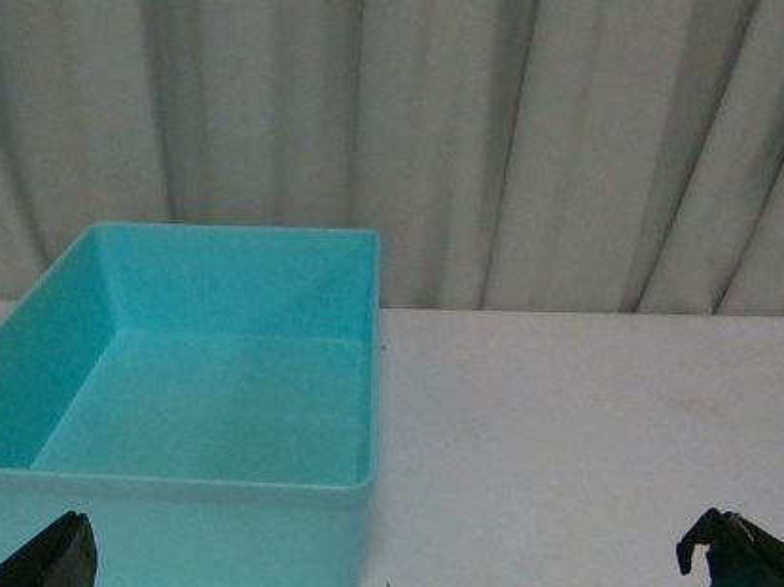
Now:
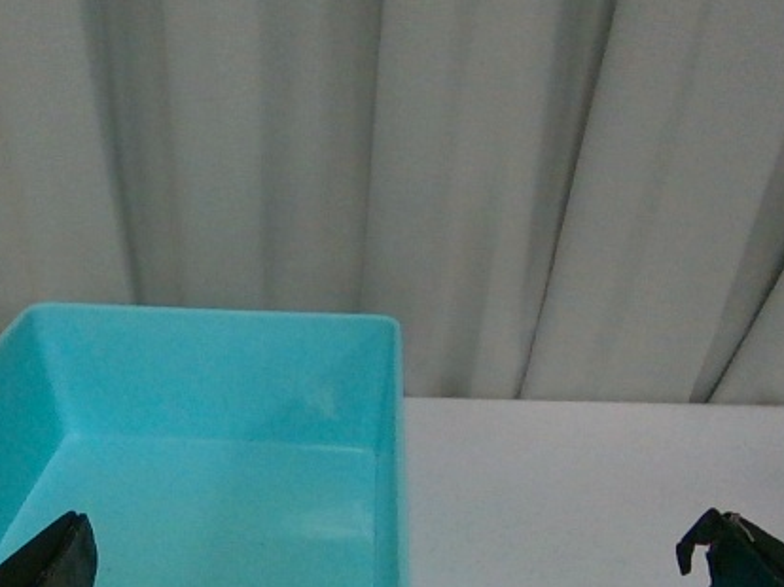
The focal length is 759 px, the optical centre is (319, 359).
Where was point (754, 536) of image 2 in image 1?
on the gripper
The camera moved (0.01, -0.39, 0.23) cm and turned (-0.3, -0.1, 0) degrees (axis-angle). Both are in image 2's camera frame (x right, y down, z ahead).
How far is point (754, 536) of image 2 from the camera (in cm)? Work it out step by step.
Same point in image 1: it moves with the camera, so can't triangulate
Depth by eye: about 9.2 cm
